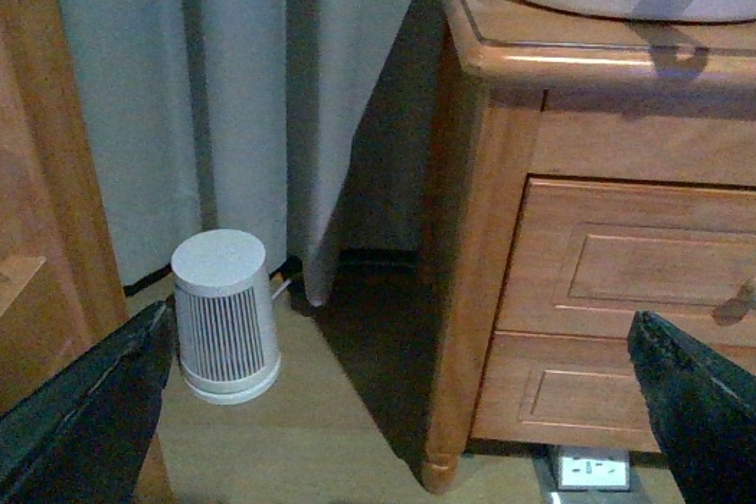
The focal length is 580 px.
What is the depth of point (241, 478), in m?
0.654
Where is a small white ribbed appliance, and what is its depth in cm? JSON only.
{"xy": [223, 314], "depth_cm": 68.3}
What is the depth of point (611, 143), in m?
0.383
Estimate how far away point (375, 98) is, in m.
0.801
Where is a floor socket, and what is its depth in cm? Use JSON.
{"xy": [594, 471], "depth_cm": 62.5}
